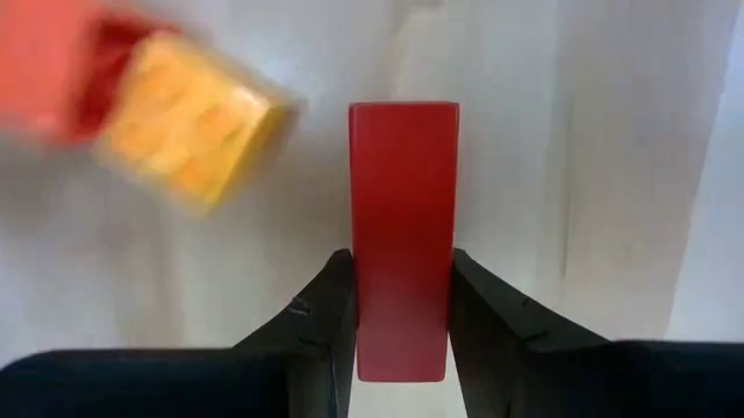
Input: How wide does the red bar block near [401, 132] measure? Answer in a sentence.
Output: For the red bar block near [401, 132], the width is 2.4 cm.
